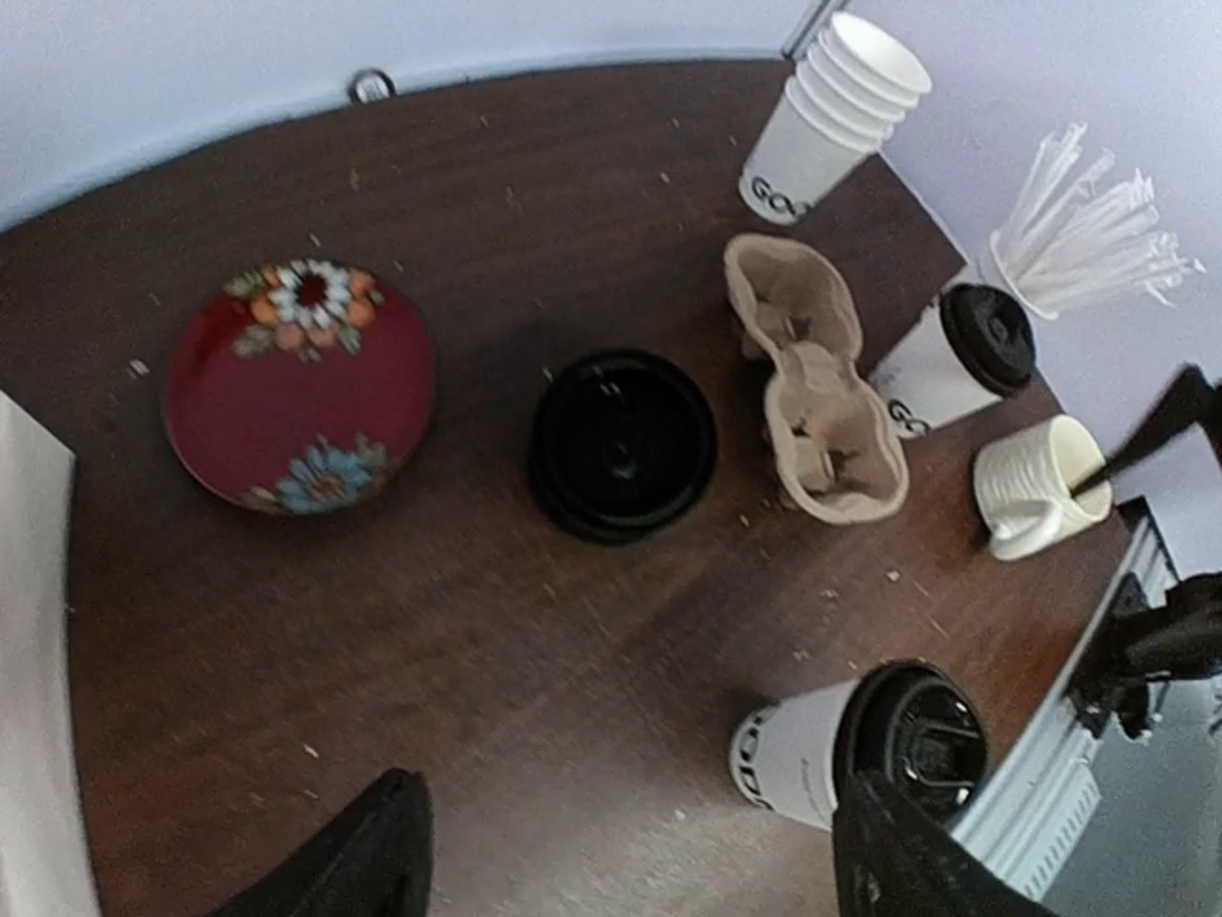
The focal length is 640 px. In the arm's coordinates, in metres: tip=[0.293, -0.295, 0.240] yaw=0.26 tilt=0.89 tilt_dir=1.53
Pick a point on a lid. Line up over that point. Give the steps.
Lid: at (625, 434)
Where the gripper would land: (472, 760)
Offset right in the picture ≈ 0.056 m
Offset up in the picture ≈ 0.158 m
Picture right, in the arm's axes = (cos(yaw), sin(yaw)) = (cos(0.26), sin(0.26)) = (0.966, 0.257)
Picture up, in the arm's axes = (-sin(yaw), cos(yaw)) = (-0.257, 0.966)
Move = offset right × picture right + offset up × picture up = 0.056 × (0.966, 0.257) + 0.158 × (-0.257, 0.966) = (0.013, 0.167) m
New position = tip + move = (0.293, -0.295) + (0.013, 0.167) = (0.306, -0.128) m
Length of the move = √(0.013² + 0.167²) = 0.168 m
Lined up already (within 0.02 m)? 0.168 ≥ 0.02, so no
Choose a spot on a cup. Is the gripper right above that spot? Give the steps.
Cup: at (965, 358)
Where the gripper would land: (472, 760)
Offset right in the picture ≈ 0.273 m
Offset up in the picture ≈ 0.233 m
Picture right, in the arm's axes = (cos(yaw), sin(yaw)) = (cos(0.26), sin(0.26)) = (0.966, 0.257)
Picture up, in the arm's axes = (-sin(yaw), cos(yaw)) = (-0.257, 0.966)
Move = offset right × picture right + offset up × picture up = 0.273 × (0.966, 0.257) + 0.233 × (-0.257, 0.966) = (0.204, 0.295) m
New position = tip + move = (0.293, -0.295) + (0.204, 0.295) = (0.497, 0.000) m
Length of the move = √(0.204² + 0.295²) = 0.359 m
Lined up (within 0.02 m)? 0.359 ≥ 0.02, so no
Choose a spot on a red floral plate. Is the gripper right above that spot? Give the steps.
Red floral plate: at (298, 390)
Where the gripper would land: (472, 760)
Offset right in the picture ≈ -0.116 m
Offset up in the picture ≈ 0.183 m
Picture right, in the arm's axes = (cos(yaw), sin(yaw)) = (cos(0.26), sin(0.26)) = (0.966, 0.257)
Picture up, in the arm's axes = (-sin(yaw), cos(yaw)) = (-0.257, 0.966)
Move = offset right × picture right + offset up × picture up = -0.116 × (0.966, 0.257) + 0.183 × (-0.257, 0.966) = (-0.159, 0.147) m
New position = tip + move = (0.293, -0.295) + (-0.159, 0.147) = (0.134, -0.148) m
Length of the move = √((-0.159)² + 0.147²) = 0.217 m
Lined up (within 0.02 m)? 0.217 ≥ 0.02, so no
